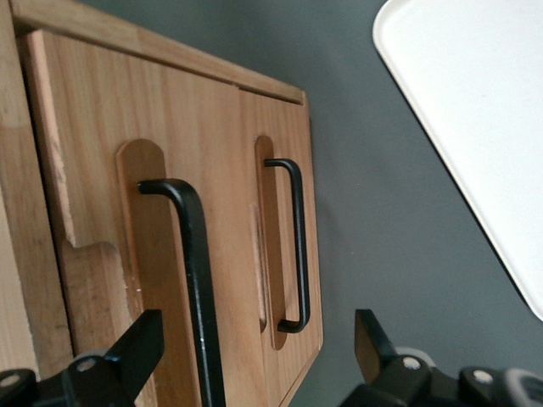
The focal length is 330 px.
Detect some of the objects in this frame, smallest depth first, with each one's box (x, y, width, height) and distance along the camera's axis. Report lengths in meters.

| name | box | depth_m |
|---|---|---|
| wooden cabinet | [0, 0, 322, 407] | 0.160 |
| white tray | [373, 0, 170, 320] | 0.328 |

